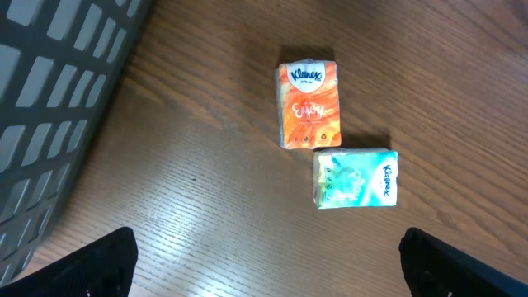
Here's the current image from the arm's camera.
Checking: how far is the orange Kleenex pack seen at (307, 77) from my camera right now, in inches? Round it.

It's roughly 9 in from the lens.

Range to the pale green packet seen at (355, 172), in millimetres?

Depth: 236 mm.

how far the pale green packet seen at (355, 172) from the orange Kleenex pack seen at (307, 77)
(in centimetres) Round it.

Roughly 9 cm in a straight line.

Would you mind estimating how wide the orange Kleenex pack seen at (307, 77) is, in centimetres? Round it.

Best guess: 5 cm.

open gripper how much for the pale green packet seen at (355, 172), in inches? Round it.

Probably around 2 in.

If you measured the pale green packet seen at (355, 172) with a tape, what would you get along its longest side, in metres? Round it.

It measures roughly 0.07 m.

